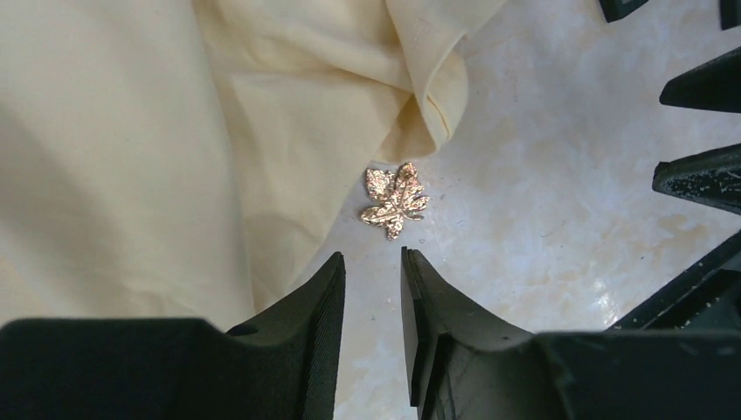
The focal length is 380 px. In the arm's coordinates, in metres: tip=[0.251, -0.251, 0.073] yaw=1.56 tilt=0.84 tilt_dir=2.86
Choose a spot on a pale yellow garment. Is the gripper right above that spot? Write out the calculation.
Pale yellow garment: at (142, 188)
Spot straight below the gripper: (344, 238)
Error right in the image ≈ -0.089 m
Error up in the image ≈ 0.028 m
Image right, in the arm's axes = (cos(yaw), sin(yaw)) = (cos(1.56), sin(1.56)) = (0.011, 1.000)
Image up, in the arm's axes = (-sin(yaw), cos(yaw)) = (-1.000, 0.011)
Move = error right × image right + error up × image up = -0.089 × (0.011, 1.000) + 0.028 × (-1.000, 0.011) = (-0.029, -0.089) m
New position = tip + move = (0.251, -0.251) + (-0.029, -0.089) = (0.222, -0.340) m
Distance to move = √((-0.029)² + (-0.089)²) = 0.094 m
Lined up (within 0.02 m)? 0.094 ≥ 0.02, so no
